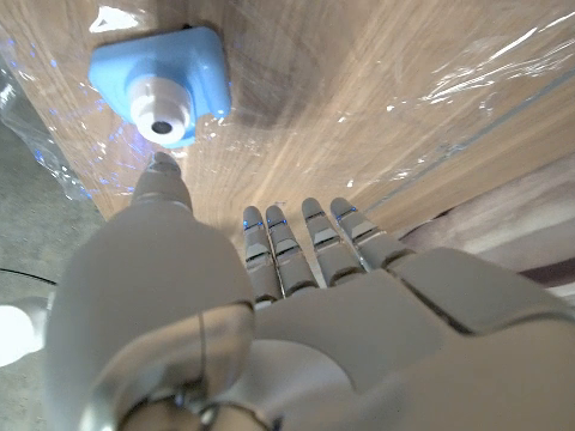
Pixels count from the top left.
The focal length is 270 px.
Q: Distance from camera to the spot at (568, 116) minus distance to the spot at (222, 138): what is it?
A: 125 millimeters
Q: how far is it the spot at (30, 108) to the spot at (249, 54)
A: 163 millimeters
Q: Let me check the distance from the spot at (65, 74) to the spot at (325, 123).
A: 214 millimeters
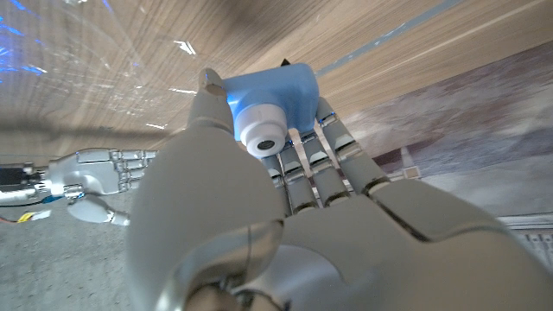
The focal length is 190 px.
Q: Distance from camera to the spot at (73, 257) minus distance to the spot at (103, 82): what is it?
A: 403 millimeters
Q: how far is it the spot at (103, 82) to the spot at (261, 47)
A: 227 millimeters
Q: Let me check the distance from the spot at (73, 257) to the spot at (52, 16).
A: 822 millimeters
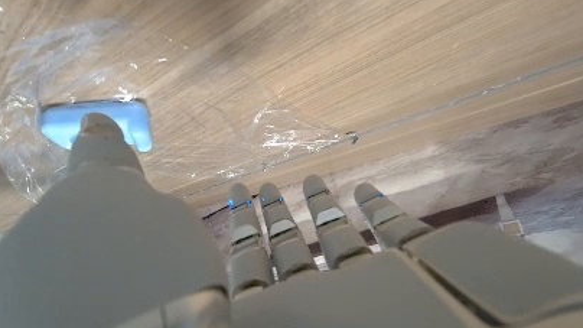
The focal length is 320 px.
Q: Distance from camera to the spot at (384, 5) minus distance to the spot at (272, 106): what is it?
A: -113 millimeters
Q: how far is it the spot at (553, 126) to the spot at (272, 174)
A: 497 millimeters
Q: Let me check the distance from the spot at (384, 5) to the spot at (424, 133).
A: 430 millimeters
